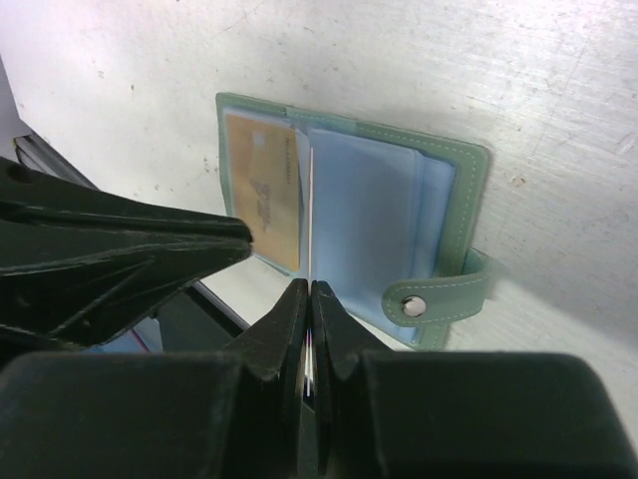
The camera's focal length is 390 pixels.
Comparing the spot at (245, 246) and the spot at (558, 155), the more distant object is the spot at (245, 246).
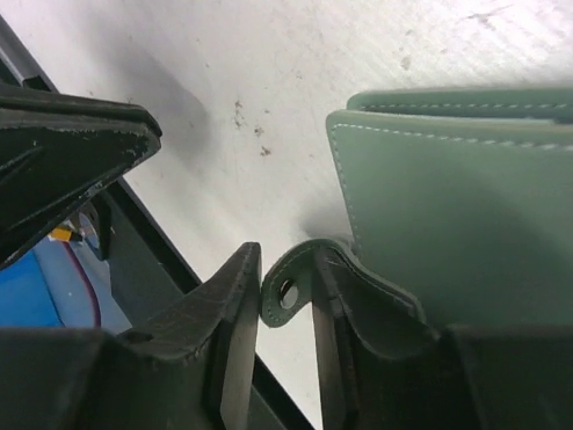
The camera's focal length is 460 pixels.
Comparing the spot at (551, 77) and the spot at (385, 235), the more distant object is the spot at (385, 235).
